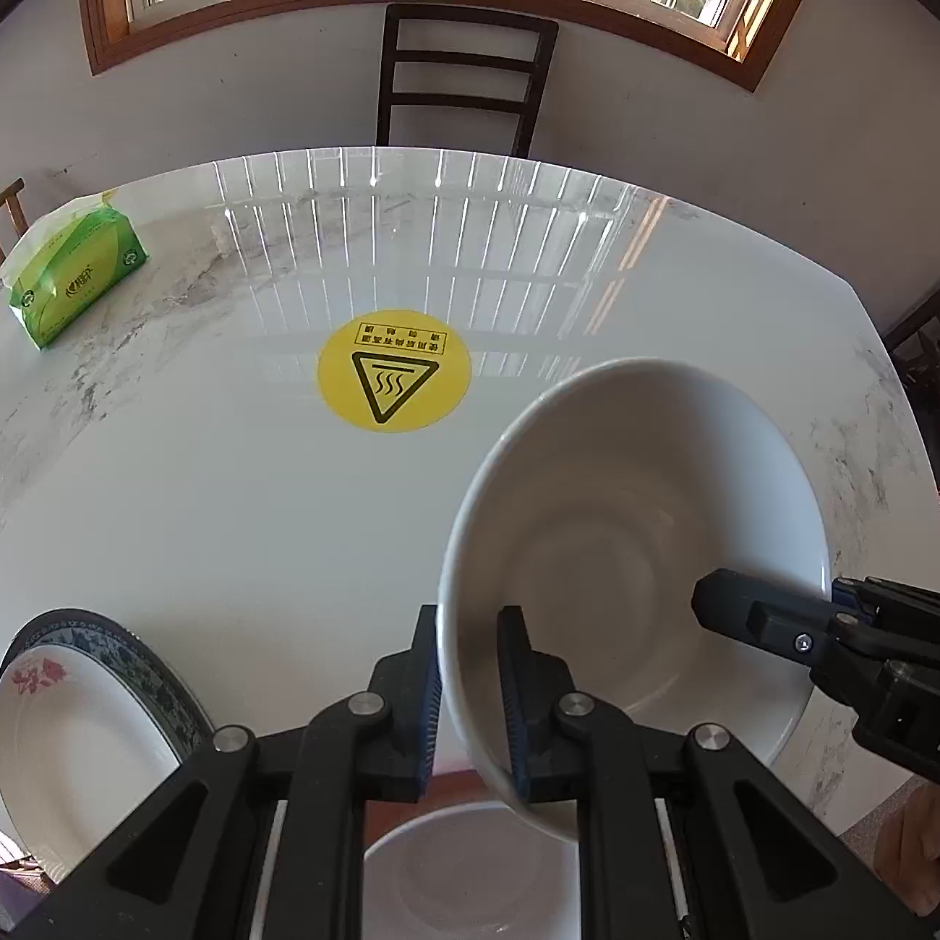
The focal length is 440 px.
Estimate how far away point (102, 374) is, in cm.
24.1
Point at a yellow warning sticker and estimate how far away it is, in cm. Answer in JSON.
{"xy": [394, 370], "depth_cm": 27.0}
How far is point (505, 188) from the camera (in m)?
0.365
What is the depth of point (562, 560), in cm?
13.8
